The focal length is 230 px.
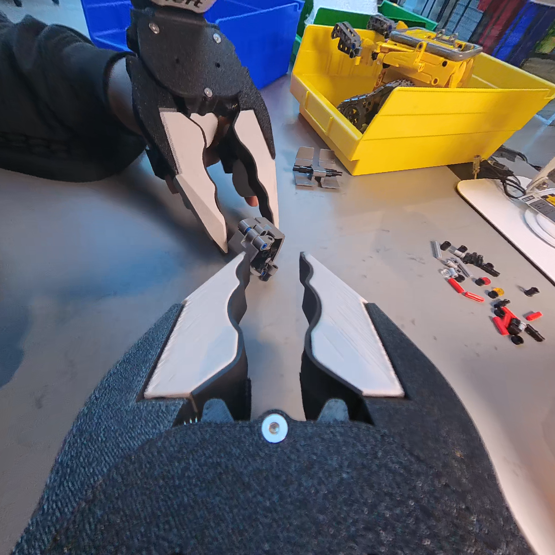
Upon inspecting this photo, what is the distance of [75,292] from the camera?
0.177 m

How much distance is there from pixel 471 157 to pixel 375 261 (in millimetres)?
299

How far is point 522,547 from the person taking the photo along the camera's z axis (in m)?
0.040

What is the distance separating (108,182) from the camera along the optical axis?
247 millimetres

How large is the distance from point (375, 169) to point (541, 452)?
0.313 metres

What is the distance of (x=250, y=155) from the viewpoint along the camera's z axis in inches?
7.39

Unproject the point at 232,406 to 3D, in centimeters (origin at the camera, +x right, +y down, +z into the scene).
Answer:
(-2.9, 8.2, 14.9)

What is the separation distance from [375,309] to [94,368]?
0.572 ft

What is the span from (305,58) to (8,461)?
51.4 centimetres

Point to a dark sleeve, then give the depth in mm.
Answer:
(51, 99), 216 mm

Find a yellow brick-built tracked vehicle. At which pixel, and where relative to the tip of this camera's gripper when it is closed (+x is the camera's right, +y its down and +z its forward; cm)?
(417,63), offset (16.4, -23.7, 12.0)

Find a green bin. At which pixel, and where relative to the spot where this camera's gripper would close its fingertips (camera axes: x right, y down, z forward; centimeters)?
[339,15], offset (11.3, -46.4, 27.2)

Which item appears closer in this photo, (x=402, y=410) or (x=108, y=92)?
(x=402, y=410)

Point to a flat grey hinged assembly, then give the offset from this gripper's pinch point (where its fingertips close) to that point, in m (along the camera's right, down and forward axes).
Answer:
(316, 171), offset (0.048, -0.114, 0.128)

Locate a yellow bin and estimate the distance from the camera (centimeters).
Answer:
(435,132), 29.1 centimeters

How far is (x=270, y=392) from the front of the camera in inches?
6.17

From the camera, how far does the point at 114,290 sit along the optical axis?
0.597 ft

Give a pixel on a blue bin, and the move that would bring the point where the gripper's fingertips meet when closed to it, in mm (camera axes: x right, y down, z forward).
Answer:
[255,39], offset (-33, -340, 193)

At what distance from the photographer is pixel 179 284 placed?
19.2cm

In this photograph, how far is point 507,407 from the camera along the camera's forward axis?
0.560ft

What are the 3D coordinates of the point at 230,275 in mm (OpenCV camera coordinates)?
(-22, -1, 110)

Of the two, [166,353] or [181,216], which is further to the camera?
[181,216]

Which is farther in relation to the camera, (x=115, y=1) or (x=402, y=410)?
(x=115, y=1)
